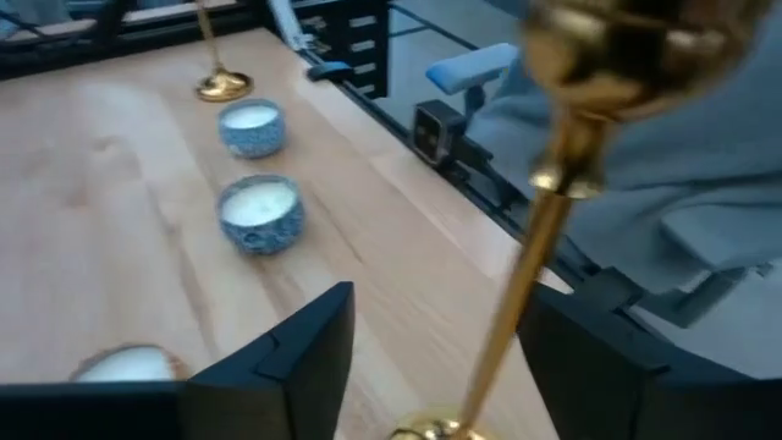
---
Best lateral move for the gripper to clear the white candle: right.
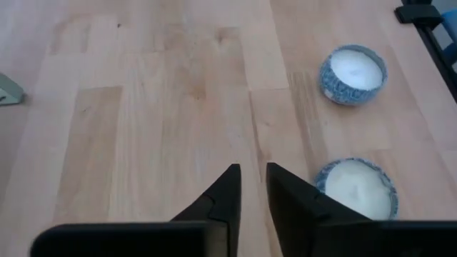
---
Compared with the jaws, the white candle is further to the right in the image.
